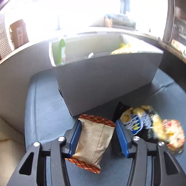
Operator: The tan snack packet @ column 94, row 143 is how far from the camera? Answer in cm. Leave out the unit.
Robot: 10.4
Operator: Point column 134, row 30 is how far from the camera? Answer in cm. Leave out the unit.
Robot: 65.3
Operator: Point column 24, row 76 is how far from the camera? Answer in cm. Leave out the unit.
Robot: 30.2
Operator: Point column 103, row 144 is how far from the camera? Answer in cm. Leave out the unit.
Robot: 10.2
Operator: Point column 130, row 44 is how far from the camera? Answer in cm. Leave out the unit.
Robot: 29.7
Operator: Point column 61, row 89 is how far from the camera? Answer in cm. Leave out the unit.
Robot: 12.7
